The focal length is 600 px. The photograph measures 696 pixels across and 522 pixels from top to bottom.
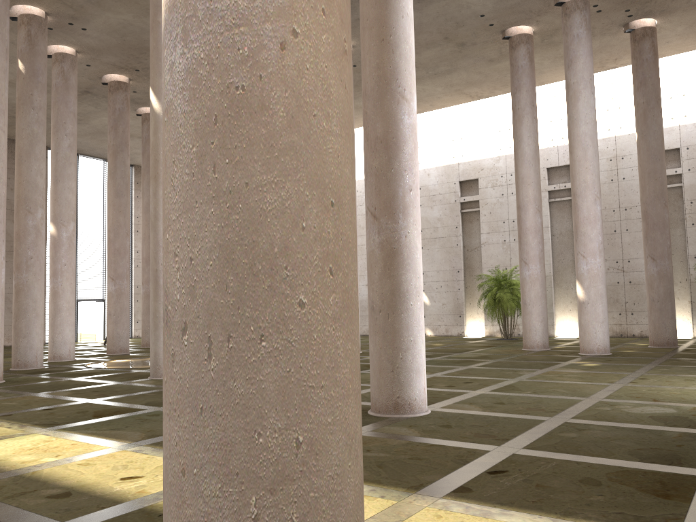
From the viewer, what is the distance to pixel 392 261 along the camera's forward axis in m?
8.34

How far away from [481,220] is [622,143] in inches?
264

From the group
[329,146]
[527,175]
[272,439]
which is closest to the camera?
[272,439]

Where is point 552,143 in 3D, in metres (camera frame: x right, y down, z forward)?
(8.90, -5.14, 26.28)

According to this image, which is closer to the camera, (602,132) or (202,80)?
(202,80)

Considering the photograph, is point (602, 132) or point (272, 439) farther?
point (602, 132)

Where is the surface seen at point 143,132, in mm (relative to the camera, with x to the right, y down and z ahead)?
(-9048, -5657, 26612)

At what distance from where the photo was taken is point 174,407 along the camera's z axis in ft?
7.27

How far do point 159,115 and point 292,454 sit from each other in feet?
43.6

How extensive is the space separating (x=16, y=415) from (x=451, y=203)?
2274 cm

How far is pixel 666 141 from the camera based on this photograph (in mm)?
23720

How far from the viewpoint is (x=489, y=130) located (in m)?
28.0

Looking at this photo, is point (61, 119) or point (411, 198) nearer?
point (411, 198)

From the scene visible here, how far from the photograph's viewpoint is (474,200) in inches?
1111

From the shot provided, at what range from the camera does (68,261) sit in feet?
65.2

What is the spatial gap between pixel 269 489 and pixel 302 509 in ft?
0.47

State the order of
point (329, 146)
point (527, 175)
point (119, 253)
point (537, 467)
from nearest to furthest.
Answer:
1. point (329, 146)
2. point (537, 467)
3. point (527, 175)
4. point (119, 253)

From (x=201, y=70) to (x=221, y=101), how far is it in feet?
0.50

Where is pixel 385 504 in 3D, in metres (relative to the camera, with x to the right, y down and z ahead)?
(0.29, 1.85, 4.57)

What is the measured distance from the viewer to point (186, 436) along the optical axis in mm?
2157

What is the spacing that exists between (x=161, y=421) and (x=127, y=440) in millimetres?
1143

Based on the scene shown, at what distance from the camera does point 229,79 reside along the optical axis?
218 centimetres

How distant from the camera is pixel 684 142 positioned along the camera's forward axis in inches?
920
